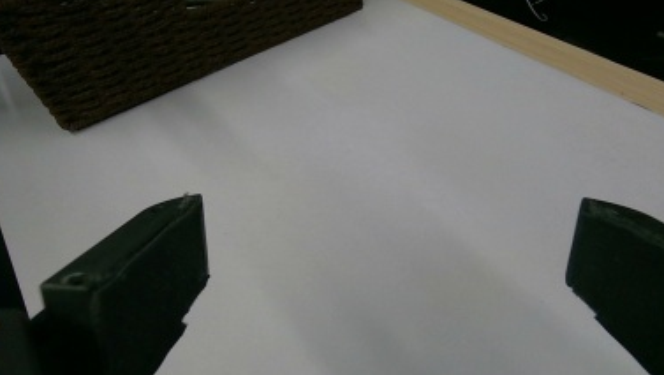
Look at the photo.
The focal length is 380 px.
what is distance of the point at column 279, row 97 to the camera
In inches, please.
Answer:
From the viewpoint of this photo, the point at column 279, row 97 is 15.6 inches away.
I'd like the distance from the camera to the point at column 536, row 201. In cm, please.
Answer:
The point at column 536, row 201 appears at a camera distance of 29.7 centimetres.
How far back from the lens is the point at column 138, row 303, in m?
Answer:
The distance from the camera to the point at column 138, row 303 is 0.065 metres.
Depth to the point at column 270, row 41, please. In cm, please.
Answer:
The camera sees the point at column 270, row 41 at a depth of 45.1 centimetres.
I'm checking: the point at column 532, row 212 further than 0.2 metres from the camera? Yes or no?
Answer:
Yes.
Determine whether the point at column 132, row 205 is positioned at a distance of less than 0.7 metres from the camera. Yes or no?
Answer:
Yes.
